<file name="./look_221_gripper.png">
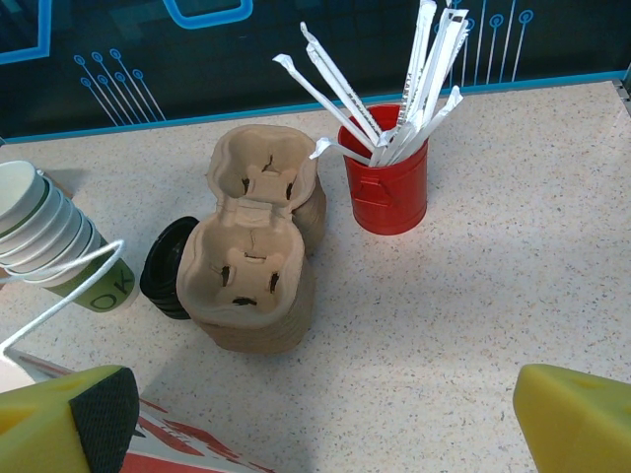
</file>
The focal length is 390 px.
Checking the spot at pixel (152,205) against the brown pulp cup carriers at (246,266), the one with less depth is the brown pulp cup carriers at (246,266).
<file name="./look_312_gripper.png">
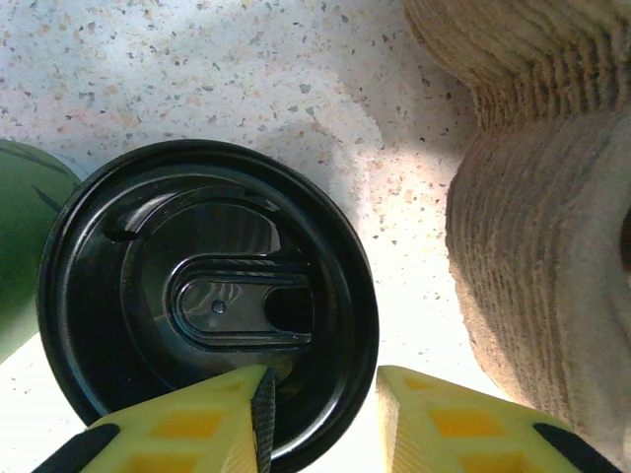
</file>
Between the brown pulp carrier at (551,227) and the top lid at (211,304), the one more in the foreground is the brown pulp carrier.
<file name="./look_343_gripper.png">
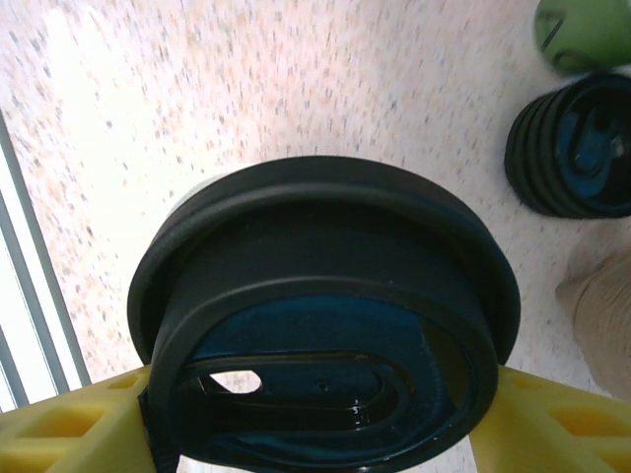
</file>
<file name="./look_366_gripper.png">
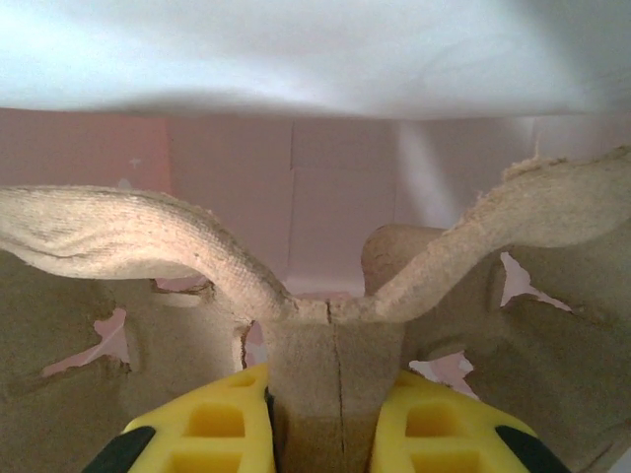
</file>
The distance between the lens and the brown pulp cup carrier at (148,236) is 2.7 inches.
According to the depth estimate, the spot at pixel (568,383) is 3.8 inches from the camera.
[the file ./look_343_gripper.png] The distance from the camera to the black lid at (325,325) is 2.6 inches.
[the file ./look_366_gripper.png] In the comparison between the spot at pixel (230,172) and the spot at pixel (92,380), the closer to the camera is the spot at pixel (92,380).
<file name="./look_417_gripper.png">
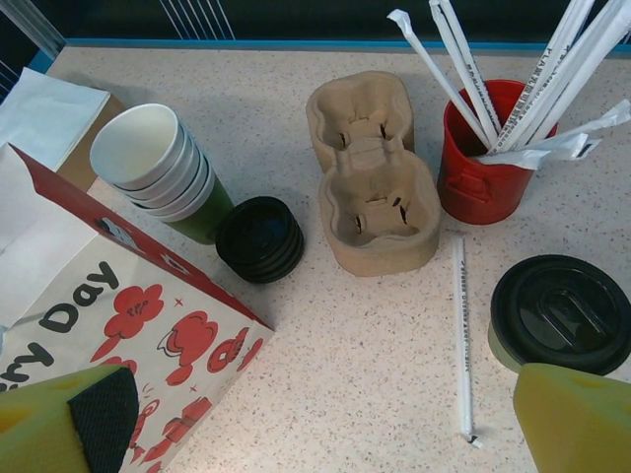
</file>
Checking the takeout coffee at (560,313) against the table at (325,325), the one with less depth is the takeout coffee.
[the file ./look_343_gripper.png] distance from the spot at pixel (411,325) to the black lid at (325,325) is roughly 0.6 inches
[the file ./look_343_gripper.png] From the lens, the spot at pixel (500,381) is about 3.1 inches away.
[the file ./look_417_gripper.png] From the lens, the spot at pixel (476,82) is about 13.7 inches away.
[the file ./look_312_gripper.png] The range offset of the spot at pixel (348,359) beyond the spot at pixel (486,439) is 1.8 inches.
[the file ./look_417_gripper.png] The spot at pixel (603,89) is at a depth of 18.1 inches.
